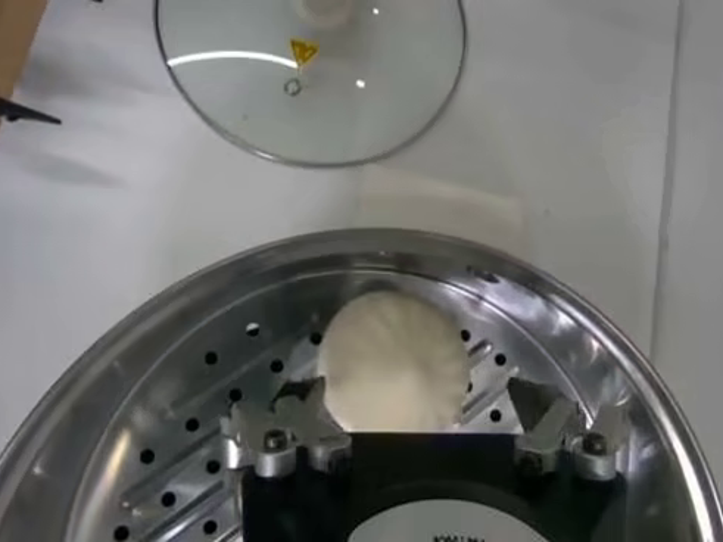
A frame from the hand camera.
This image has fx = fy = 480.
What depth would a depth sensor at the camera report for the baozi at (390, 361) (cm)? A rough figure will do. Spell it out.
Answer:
Twenty-one centimetres
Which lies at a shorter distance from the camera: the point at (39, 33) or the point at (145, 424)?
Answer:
The point at (145, 424)
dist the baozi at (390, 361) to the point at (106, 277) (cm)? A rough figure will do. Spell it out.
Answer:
Twenty-nine centimetres
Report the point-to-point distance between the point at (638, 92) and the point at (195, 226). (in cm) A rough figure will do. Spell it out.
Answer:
Forty-six centimetres
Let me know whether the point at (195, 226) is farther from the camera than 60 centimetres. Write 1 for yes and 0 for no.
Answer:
0
